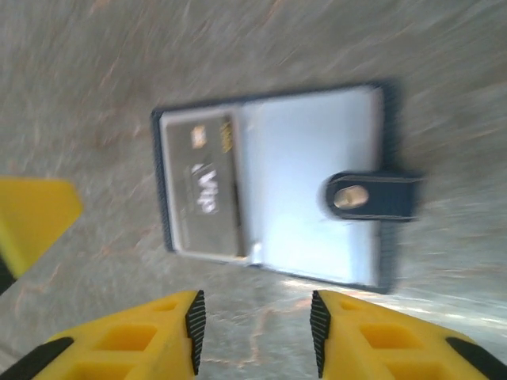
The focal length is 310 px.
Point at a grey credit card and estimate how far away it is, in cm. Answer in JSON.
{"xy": [198, 140], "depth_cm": 19.1}
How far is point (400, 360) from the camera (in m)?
0.056
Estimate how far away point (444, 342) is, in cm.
6.0
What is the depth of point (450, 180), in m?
0.135
